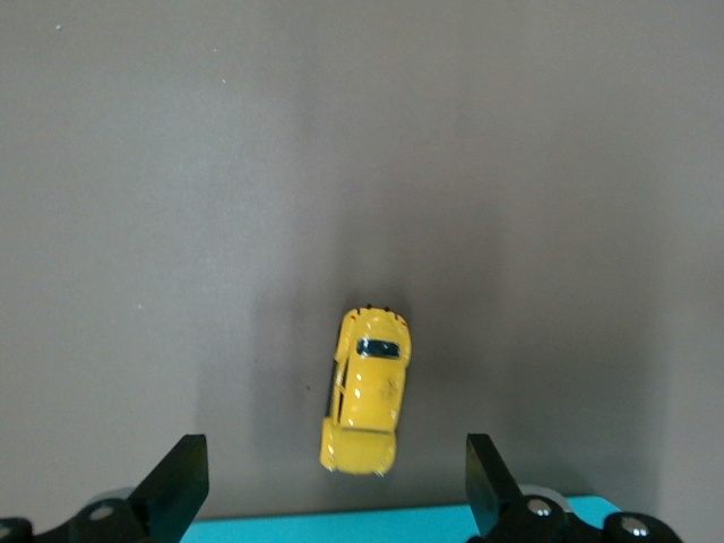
Please estimate how far the yellow beetle car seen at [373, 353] lies ahead of the gripper tips along its pointing axis.
A. 0.9 inches B. 2.3 inches C. 3.7 inches D. 1.5 inches
Answer: C. 3.7 inches
State whether the yellow beetle car appears left or right of the gripper.
A. left B. right
Answer: B. right
Compute the up-down displacement of the yellow beetle car from the gripper's pointing axis in the end effector's frame.
Answer: Up 0.3 inches
